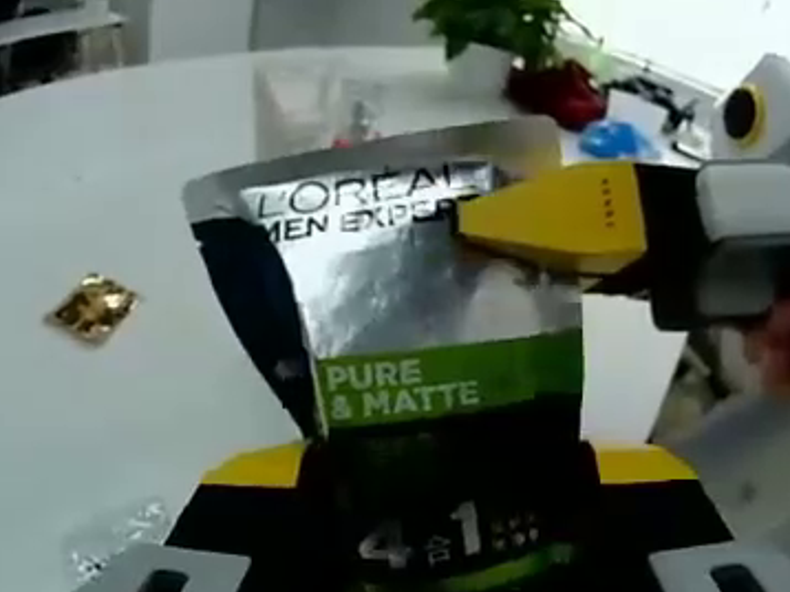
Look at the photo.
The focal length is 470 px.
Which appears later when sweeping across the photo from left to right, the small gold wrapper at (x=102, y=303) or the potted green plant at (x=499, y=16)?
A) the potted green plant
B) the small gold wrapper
A
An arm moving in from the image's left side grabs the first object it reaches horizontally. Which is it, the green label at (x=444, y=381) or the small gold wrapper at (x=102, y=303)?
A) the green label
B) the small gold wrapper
B
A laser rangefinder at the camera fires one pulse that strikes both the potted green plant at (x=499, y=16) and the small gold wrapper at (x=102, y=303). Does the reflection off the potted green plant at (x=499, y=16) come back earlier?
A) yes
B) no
B
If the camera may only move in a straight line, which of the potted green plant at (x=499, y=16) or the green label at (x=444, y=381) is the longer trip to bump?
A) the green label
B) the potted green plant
B
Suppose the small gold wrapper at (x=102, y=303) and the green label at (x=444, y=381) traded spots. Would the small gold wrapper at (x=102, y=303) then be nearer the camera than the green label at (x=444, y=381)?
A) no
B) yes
B
